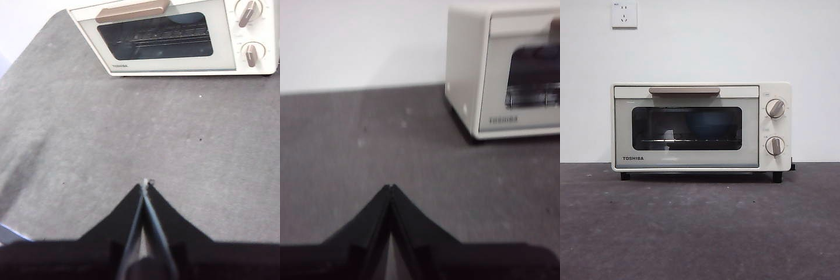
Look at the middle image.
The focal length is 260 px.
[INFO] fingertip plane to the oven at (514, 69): 10 in
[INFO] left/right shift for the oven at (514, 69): right by 6 in
